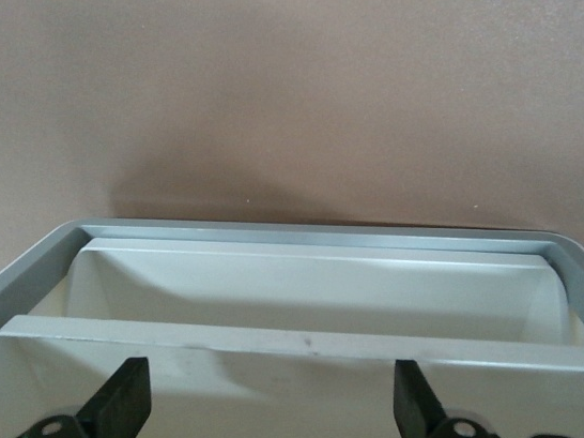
**Question:** Compute the depth of the point seen at column 307, row 340 in camera coordinates.
**Answer:** 157mm.

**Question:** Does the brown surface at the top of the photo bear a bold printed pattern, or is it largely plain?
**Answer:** The brown surface is largely plain, with only a few tiny light specks.

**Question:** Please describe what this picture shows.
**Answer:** The picture shows a pale, hollow object with a grey rim against a plain brown surface, with two black gripper parts visible at the bottom edge.

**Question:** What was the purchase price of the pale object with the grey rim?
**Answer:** The purchase price cannot be determined from the photo.

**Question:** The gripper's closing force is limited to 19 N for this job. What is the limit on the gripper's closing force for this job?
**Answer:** 19 N

